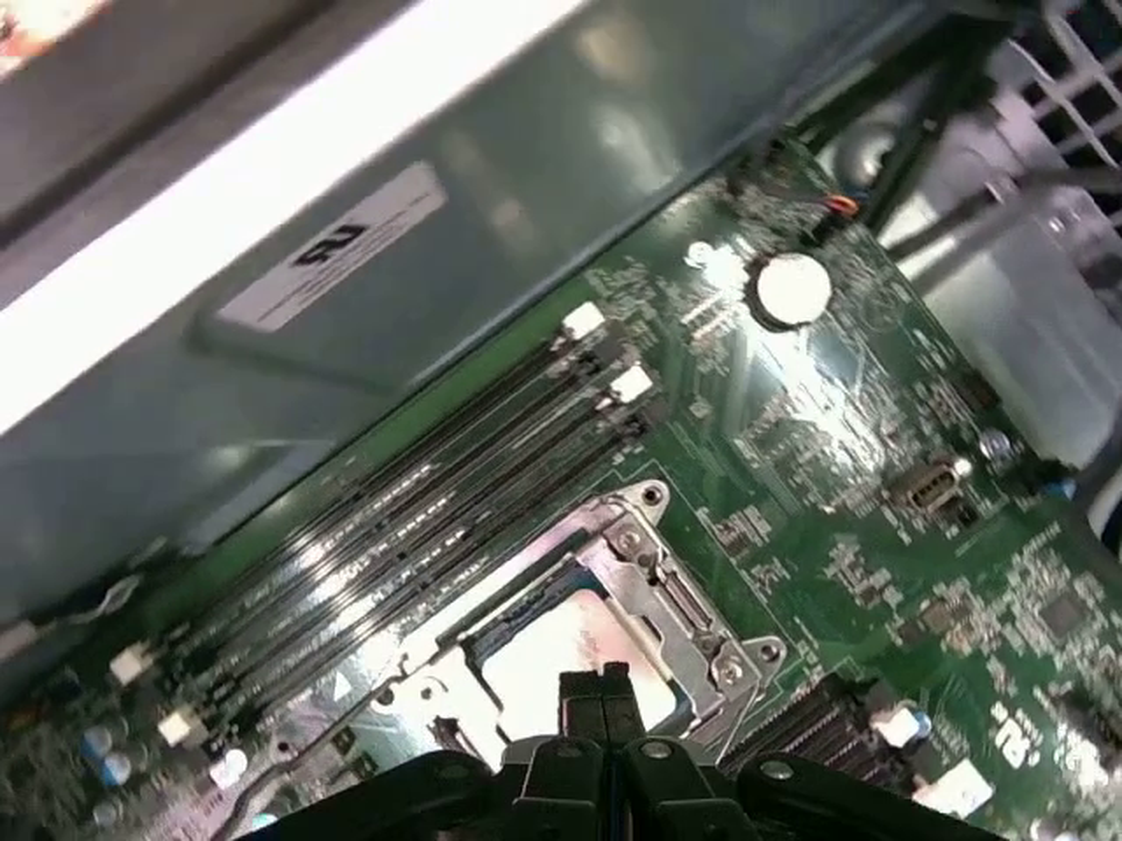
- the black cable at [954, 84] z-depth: 8.0 inches
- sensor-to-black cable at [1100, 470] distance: 6.4 inches
